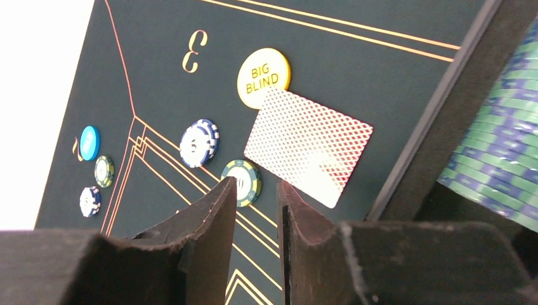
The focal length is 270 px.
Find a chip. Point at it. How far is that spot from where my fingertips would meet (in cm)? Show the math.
Where the fingertips would meet: at (255, 184), depth ~ 14.9 cm
Chip: at (240, 169), depth ~ 23.1 cm
Forward = object depth - fingertip depth = 23.1 - 14.9 = 8.2 cm
Right of the fingertips ~ -1.6 cm
Down from the fingertips ~ -0.2 cm
Distance = sqrt(forward**2 + right**2 + down**2) = sqrt(8.2**2 + (-1.6)**2 + (-0.2)**2) = 8.4 cm
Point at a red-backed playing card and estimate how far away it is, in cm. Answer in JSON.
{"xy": [307, 142], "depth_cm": 20.2}
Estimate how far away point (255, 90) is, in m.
0.23
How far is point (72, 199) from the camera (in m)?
0.43
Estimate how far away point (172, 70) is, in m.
0.30
